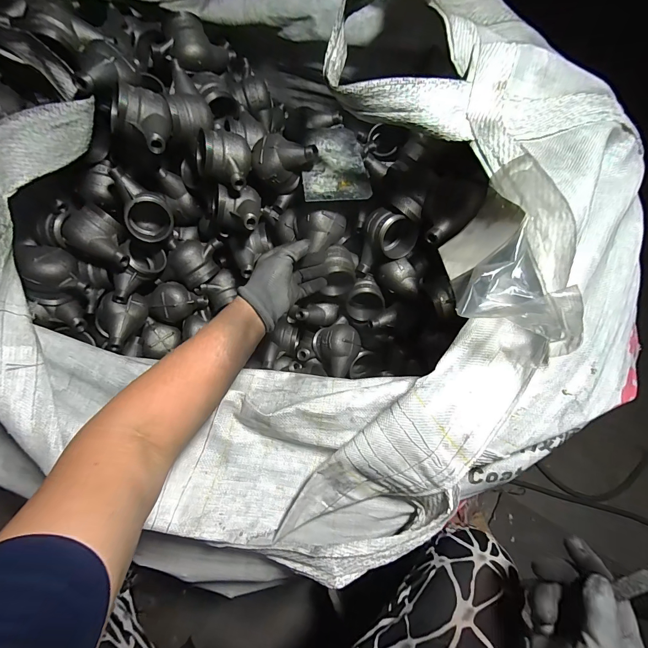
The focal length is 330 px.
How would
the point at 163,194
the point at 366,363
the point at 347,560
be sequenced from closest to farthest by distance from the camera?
the point at 347,560 → the point at 163,194 → the point at 366,363

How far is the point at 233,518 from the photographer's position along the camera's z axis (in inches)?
16.66

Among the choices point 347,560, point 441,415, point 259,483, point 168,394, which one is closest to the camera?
point 168,394

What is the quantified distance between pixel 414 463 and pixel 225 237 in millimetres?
530

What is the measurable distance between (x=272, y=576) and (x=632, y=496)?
1.148 meters

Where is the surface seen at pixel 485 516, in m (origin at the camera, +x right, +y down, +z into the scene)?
(0.466, 0.557, 0.964)

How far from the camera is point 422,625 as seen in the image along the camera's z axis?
35.9 centimetres

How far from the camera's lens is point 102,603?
195mm

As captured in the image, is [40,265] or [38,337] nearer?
[38,337]

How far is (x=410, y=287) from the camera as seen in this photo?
0.608m

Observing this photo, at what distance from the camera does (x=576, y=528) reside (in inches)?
35.62

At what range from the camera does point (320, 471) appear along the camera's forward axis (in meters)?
0.405

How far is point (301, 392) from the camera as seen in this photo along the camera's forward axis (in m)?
0.459

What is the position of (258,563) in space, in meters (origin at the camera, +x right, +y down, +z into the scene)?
(-0.099, 0.359, 0.499)

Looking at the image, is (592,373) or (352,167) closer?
(592,373)

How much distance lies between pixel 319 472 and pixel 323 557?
10.2cm

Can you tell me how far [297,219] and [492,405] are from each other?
46.9cm

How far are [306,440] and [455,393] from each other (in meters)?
0.195

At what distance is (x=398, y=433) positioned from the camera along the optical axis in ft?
1.183

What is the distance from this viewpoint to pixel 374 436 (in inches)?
14.65

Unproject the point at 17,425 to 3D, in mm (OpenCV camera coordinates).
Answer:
(-348, 115, 379)

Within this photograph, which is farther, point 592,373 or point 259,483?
point 259,483

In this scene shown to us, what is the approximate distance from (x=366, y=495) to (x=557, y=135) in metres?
0.492
